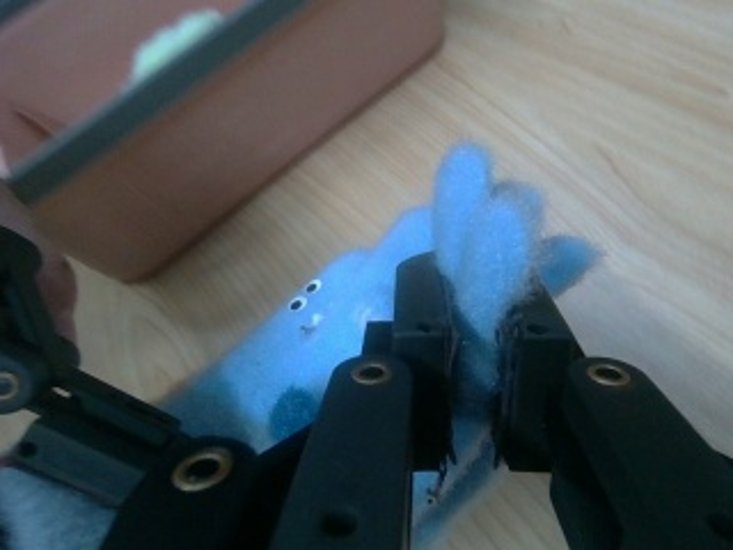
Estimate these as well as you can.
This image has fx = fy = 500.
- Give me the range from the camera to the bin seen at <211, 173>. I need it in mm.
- 261 millimeters.
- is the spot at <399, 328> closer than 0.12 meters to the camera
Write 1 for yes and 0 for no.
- 1
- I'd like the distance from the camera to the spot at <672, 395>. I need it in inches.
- 6.4 inches.
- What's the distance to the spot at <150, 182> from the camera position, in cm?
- 24.4 centimeters.
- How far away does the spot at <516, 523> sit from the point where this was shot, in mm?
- 162 millimeters.
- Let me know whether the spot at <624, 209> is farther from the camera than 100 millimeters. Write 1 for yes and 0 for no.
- 1
